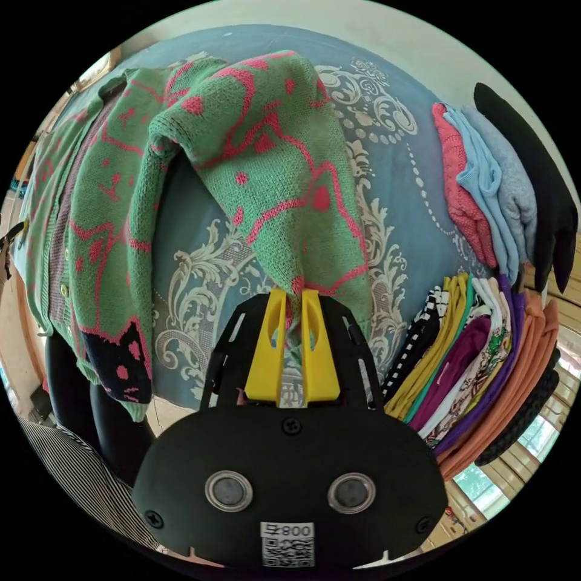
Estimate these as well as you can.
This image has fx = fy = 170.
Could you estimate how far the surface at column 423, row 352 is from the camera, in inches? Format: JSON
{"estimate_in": 9.0}
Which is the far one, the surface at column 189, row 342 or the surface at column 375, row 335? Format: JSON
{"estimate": "surface at column 375, row 335"}
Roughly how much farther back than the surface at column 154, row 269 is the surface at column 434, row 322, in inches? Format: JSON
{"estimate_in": 1.6}
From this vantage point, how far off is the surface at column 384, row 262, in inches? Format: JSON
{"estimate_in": 9.0}
